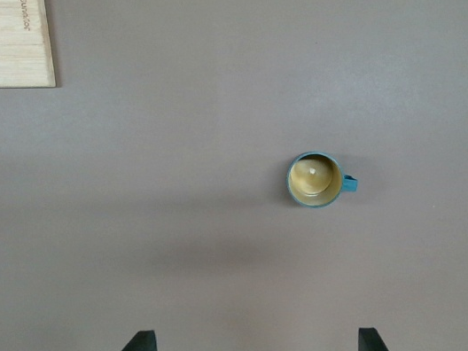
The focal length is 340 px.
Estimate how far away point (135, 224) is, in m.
0.628
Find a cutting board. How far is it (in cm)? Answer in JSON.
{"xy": [23, 51], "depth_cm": 56.7}
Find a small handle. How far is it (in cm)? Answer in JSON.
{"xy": [350, 183], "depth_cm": 55.5}
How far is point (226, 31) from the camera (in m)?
0.548
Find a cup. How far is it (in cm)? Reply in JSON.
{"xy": [316, 180], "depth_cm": 58.7}
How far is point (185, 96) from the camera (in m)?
0.574
